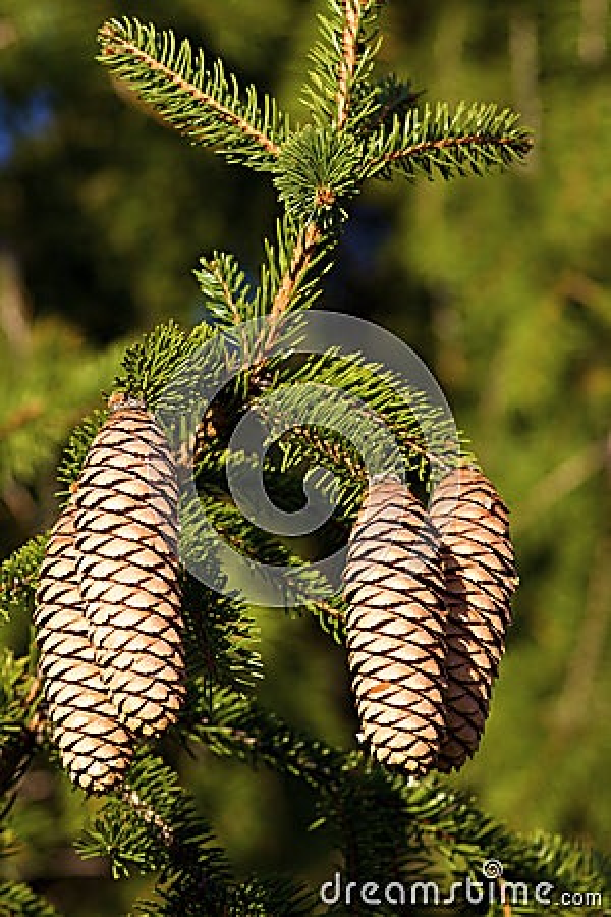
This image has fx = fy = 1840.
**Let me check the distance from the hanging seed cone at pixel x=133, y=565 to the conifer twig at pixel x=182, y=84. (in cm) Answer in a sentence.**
It's about 20.1 cm.

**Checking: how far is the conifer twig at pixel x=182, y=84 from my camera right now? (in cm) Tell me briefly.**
Somewhere near 70.9 cm.

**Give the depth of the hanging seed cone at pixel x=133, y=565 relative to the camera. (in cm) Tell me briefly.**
62.0 cm from the camera.

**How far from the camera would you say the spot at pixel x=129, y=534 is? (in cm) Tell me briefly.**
Estimated at 62.3 cm.

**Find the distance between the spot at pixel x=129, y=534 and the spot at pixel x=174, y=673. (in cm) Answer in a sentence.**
I get 4.9 cm.

